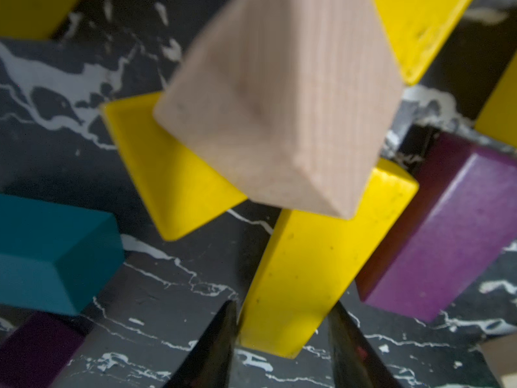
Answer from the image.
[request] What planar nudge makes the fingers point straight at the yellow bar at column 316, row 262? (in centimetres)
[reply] Right 1.0 centimeters; up 3.7 centimeters.
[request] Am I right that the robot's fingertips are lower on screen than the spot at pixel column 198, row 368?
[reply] No.
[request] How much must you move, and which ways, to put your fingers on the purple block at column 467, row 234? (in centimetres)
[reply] Right 5.1 centimeters; up 5.0 centimeters; back 1.3 centimeters.
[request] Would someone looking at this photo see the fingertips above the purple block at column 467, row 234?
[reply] No.
